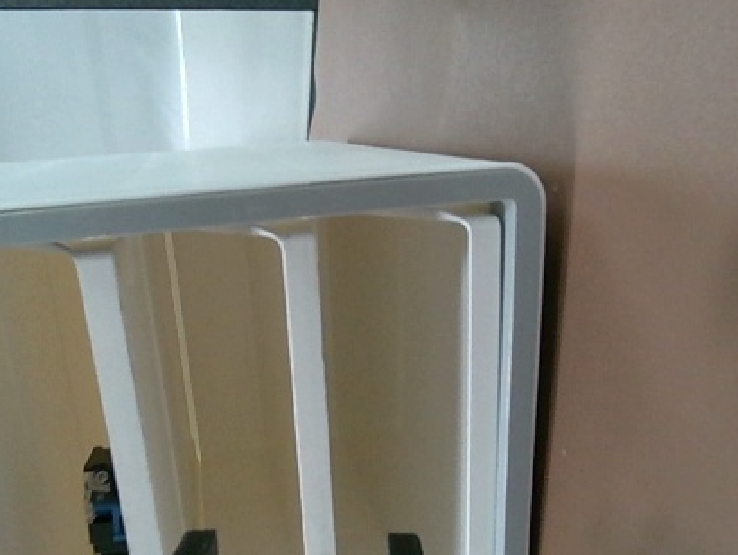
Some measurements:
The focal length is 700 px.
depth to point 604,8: 22.4 cm
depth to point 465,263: 26.2 cm
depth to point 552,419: 26.7 cm
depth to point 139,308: 24.5 cm
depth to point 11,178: 34.6 cm
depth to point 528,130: 27.5 cm
